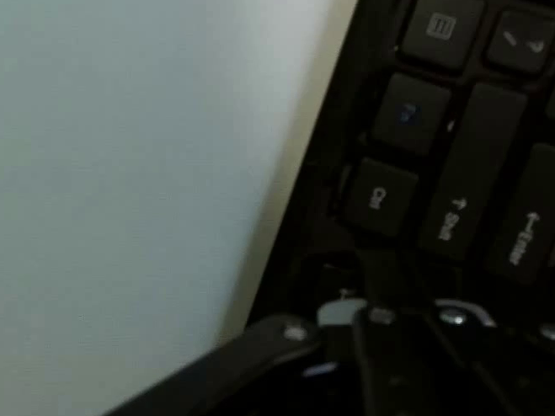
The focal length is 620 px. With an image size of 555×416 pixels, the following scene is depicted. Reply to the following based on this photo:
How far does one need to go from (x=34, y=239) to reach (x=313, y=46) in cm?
10.8

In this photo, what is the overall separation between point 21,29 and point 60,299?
87mm

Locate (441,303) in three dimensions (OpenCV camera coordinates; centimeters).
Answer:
(3.5, 2.1, 13.4)

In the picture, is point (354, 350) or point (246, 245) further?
point (246, 245)

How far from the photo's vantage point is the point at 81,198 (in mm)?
197

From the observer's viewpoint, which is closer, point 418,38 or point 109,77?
point 418,38

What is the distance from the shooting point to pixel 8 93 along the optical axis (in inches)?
7.73

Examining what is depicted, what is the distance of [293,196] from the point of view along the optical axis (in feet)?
0.589

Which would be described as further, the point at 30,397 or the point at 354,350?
the point at 30,397

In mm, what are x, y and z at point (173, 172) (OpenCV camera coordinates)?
(-33, -11, 192)

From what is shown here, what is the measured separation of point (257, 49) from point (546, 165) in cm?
8.7

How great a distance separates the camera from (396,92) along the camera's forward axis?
6.61 inches

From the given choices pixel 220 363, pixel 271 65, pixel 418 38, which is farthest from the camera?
pixel 271 65

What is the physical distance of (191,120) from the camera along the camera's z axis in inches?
7.49

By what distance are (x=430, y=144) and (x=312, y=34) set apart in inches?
1.92

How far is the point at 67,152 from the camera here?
19.6 centimetres

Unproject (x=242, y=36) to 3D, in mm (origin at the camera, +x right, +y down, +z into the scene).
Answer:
(-10, -51, 186)

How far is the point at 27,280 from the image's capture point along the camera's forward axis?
0.202m

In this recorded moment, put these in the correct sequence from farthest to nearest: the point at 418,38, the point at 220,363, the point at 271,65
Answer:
1. the point at 271,65
2. the point at 418,38
3. the point at 220,363

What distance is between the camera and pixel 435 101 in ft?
0.545

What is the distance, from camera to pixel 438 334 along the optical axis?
122 mm

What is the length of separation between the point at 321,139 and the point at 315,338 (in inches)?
2.79

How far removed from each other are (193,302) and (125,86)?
71mm
